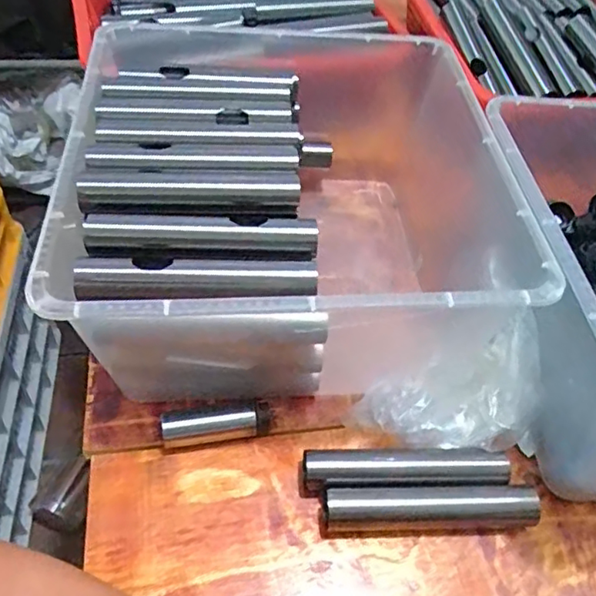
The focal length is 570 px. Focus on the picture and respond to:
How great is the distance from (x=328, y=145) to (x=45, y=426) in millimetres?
811

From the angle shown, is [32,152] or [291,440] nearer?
[291,440]

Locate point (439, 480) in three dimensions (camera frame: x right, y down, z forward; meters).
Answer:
(0.095, 0.122, 0.385)

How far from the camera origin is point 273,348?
377 mm

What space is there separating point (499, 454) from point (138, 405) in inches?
10.12

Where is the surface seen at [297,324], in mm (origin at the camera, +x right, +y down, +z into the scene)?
(0, 16, 353)

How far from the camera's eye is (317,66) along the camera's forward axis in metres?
0.547

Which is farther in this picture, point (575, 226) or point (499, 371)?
point (575, 226)

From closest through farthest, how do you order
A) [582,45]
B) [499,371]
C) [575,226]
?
1. [499,371]
2. [575,226]
3. [582,45]

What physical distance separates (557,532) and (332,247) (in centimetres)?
28.8

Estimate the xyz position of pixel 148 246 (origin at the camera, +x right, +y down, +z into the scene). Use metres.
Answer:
(-0.090, -0.031, 0.344)

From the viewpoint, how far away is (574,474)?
0.372 metres

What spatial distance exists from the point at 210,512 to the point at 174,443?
2.07 inches

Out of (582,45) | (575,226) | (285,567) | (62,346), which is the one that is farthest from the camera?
(62,346)

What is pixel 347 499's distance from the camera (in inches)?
14.52

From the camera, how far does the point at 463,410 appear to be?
41.2 cm

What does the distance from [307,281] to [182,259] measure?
0.075 metres

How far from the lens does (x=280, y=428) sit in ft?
1.371

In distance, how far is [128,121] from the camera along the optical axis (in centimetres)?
40.5

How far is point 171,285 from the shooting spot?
0.335 meters

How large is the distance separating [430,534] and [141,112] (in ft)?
1.156

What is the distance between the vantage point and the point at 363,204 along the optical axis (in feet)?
1.868
